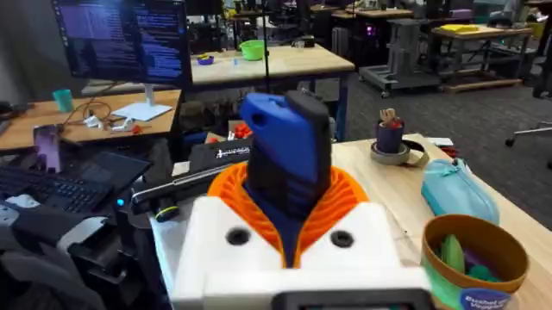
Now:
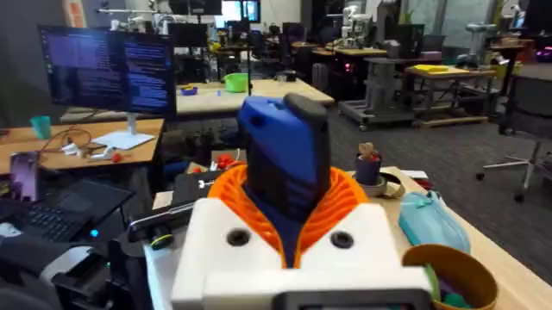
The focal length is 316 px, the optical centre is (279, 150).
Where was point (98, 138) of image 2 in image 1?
[118, 110]
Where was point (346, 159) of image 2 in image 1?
[366, 127]
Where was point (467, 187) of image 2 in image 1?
[496, 154]
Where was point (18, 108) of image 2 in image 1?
[42, 82]
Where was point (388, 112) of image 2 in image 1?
[412, 77]
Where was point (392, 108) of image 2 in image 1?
[417, 72]
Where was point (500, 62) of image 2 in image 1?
[538, 19]
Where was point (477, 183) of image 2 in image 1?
[506, 150]
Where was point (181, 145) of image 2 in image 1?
[200, 115]
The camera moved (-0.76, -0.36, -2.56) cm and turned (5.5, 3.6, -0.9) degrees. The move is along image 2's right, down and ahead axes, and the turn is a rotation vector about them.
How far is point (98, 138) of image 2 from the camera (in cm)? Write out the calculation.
Match in image 1: (118, 110)
Lens distortion: small
Corrected for the turn = (118, 110) rotated by (-5.5, -3.6, 0.9) degrees = (94, 137)
Shift in x = 94 − 98 = -4 px, too small to triangulate
Depth ≈ 163.4 cm
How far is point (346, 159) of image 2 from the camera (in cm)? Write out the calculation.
Match in image 1: (366, 127)
Lens distortion: small
Corrected for the turn = (366, 127) rotated by (-5.5, -3.6, 0.9) degrees = (345, 159)
Shift in x = 345 − 346 = -1 px, too small to triangulate
Depth ≈ 291.1 cm
